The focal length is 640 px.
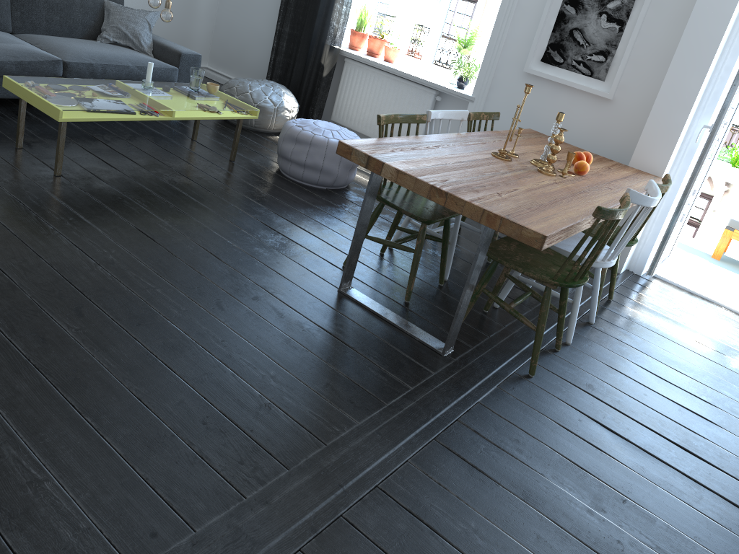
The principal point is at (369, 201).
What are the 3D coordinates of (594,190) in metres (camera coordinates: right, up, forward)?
(1.14, 0.05, 3.24)

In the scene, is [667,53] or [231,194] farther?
[667,53]

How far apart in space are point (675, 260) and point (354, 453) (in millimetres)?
3646

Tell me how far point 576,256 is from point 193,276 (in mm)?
1805

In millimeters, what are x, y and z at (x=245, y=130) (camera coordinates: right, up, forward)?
(-1028, 581, 5248)

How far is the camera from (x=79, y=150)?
12.7 feet

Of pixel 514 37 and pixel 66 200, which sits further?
pixel 514 37

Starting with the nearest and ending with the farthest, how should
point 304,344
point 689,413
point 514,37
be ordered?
1. point 304,344
2. point 689,413
3. point 514,37

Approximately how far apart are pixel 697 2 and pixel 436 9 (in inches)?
91.9

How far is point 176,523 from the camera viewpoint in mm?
1632

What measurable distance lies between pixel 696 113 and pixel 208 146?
10.9ft

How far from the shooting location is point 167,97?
11.4m

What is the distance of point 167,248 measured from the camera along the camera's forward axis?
9.82ft

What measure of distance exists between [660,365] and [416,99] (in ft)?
9.70

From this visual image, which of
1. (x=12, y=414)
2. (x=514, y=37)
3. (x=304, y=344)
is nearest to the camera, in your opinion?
(x=12, y=414)

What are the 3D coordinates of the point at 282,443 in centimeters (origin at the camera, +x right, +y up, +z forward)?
(-27, -76, 200)

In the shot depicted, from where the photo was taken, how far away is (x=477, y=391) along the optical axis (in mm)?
2556

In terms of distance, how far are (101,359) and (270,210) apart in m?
1.73

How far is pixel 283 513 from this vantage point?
5.72 feet

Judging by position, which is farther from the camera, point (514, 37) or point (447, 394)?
point (514, 37)

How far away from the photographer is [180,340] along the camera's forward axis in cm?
236

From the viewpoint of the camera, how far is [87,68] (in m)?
4.50

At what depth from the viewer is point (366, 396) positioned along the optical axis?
2.34 m
